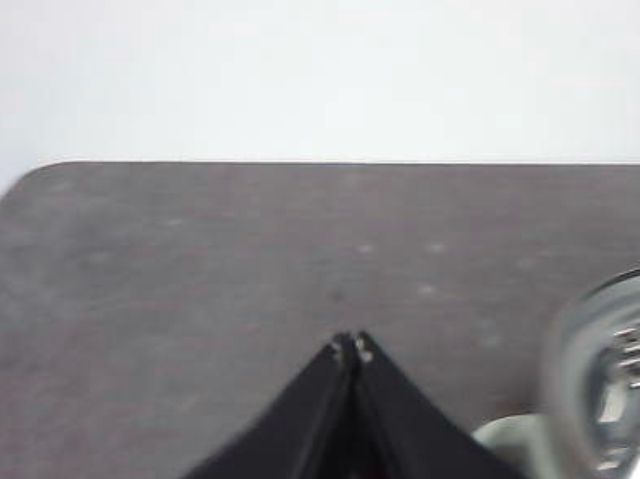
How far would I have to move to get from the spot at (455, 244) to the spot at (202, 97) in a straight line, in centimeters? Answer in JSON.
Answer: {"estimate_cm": 32.2}
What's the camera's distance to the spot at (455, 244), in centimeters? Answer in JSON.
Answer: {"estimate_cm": 67.3}
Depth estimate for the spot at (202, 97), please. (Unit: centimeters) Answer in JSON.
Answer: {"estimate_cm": 79.9}
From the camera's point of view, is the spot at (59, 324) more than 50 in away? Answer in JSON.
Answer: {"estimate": false}
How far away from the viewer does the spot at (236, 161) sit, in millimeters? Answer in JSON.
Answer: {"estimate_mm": 836}
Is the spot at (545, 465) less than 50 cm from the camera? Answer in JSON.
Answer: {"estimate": true}
